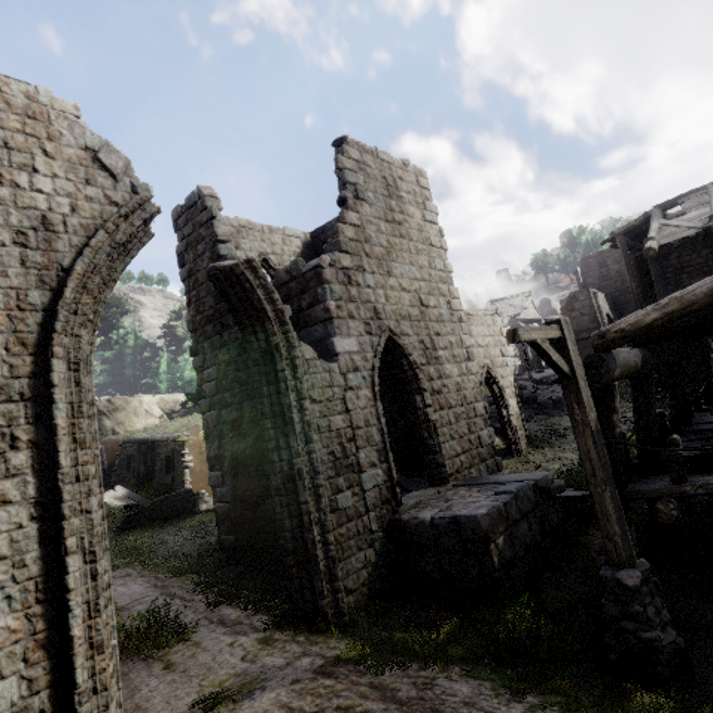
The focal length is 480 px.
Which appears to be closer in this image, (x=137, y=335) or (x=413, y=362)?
(x=413, y=362)

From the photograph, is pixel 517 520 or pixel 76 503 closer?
pixel 76 503

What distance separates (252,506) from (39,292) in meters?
8.01

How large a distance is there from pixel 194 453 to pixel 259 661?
13.4 m

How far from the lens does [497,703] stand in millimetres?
6174

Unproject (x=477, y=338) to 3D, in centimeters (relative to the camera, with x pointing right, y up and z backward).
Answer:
(454, 71, -1780)

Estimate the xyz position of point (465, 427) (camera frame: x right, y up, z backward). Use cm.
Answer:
(307, -197, -1355)

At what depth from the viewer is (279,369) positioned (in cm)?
921

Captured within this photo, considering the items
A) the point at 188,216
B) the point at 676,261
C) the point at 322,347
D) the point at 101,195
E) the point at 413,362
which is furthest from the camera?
the point at 676,261

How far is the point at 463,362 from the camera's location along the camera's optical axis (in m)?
14.4

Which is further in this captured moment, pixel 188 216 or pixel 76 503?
pixel 188 216

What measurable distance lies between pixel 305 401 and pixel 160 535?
1042cm

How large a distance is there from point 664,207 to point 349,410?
23.3 m

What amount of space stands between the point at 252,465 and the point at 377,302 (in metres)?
5.34

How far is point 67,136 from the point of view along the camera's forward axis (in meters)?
7.28

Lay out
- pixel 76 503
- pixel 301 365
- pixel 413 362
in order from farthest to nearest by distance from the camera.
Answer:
pixel 413 362 > pixel 301 365 > pixel 76 503

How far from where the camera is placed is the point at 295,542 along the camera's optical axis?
8.87m

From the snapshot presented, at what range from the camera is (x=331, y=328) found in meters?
10.6

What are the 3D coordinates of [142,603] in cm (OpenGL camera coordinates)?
(-454, -520, -1066)

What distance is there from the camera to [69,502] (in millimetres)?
6131

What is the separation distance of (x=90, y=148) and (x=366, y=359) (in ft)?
22.1

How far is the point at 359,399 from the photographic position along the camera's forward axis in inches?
420

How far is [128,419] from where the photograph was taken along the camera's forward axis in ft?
122
